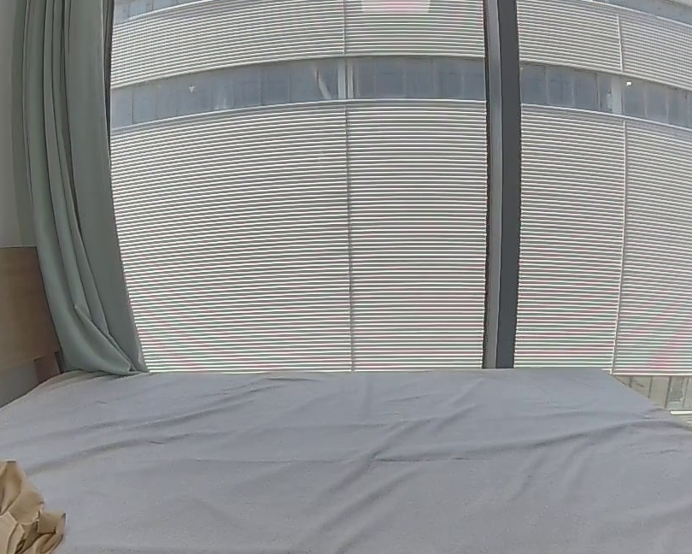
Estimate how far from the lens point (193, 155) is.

About 1.56 metres.

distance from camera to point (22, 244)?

About 1.45 metres.

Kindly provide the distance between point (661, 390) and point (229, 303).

About 1.64 metres.

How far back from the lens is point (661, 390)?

About 1.41 metres.

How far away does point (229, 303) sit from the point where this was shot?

About 1.56 metres.

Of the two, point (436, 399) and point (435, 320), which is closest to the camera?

Point (436, 399).

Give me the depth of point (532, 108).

About 1.43 metres.

